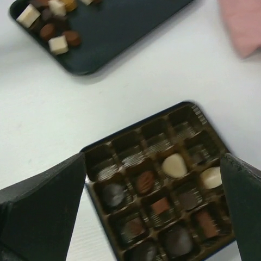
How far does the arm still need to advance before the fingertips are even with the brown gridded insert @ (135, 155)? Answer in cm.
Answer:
Moving straight along its axis, the tool tip reaches the level of the brown gridded insert @ (135, 155) after 10.8 centimetres.
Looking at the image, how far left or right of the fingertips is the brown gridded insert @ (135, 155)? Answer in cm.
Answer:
Compared with the fingertips, the brown gridded insert @ (135, 155) sits off to the side by 2.7 centimetres to the left.
